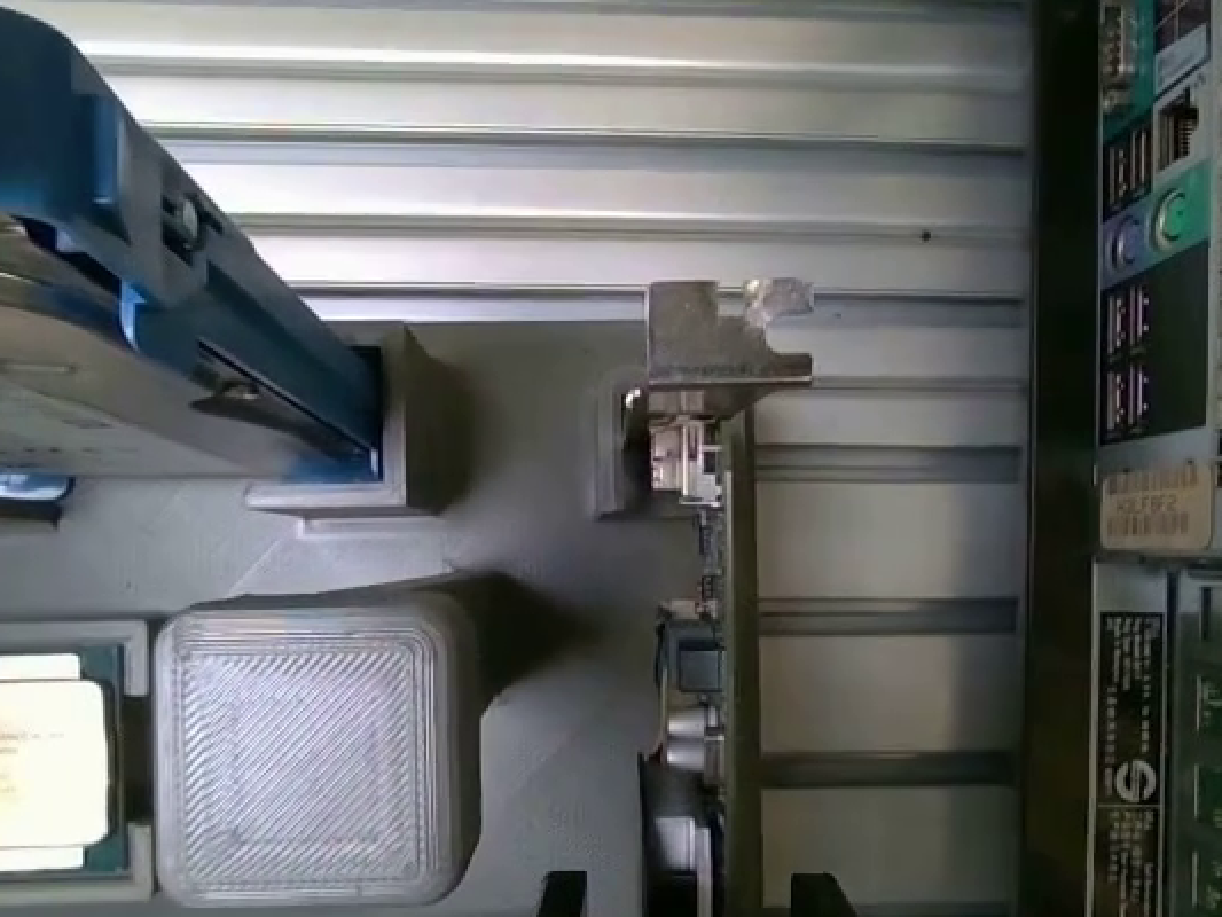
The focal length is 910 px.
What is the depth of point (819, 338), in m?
0.23
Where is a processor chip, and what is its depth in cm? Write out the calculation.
Position in the image: (12, 753)
Opposite edges: (13, 682), (13, 849)
Size in the image = 849 - 682 = 167 px
Actual size ≈ 3.7 cm
Depth = focal length · actual size / size in the image = 910 · 3.7 / 167 = 20.2 cm
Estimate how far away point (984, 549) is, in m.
0.23
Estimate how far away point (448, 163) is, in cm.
22.5
